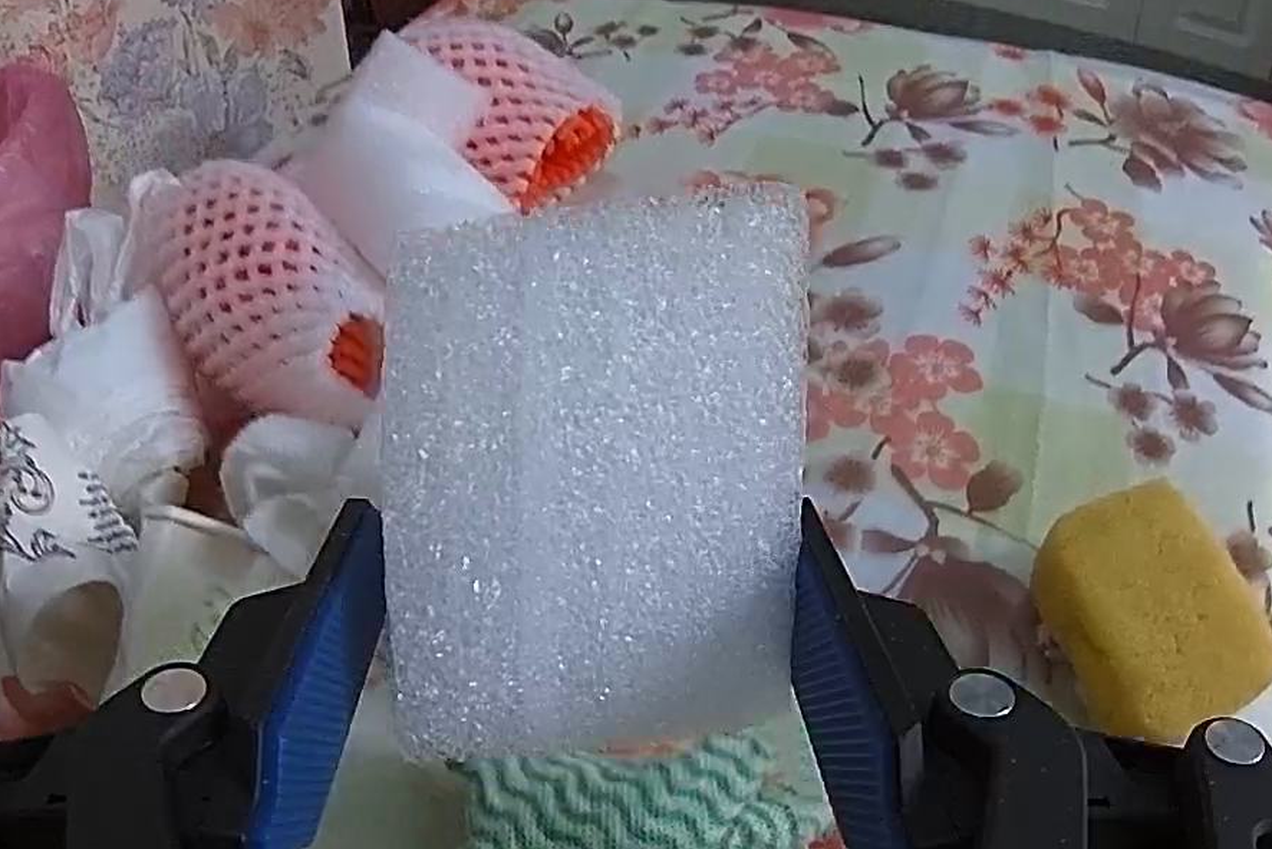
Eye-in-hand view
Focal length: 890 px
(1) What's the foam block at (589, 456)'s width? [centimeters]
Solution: 5.0 cm
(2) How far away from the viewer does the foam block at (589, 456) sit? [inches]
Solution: 3.9 in
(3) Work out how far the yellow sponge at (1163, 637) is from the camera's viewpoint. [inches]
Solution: 6.4 in
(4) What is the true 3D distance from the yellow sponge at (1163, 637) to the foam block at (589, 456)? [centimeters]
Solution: 16.1 cm
